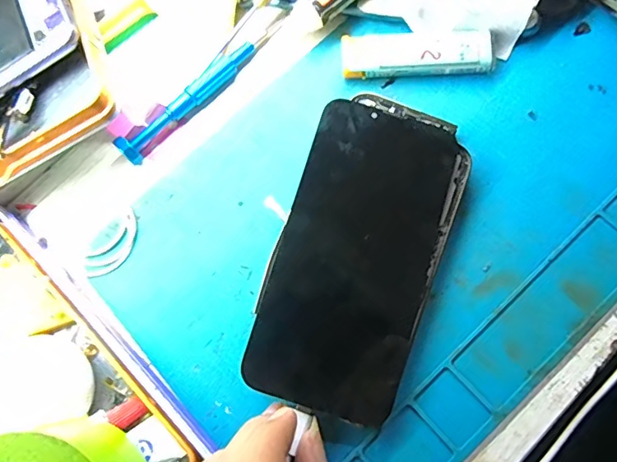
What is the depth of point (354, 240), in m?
0.221
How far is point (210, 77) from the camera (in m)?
0.261
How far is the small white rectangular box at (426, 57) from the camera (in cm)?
25.9
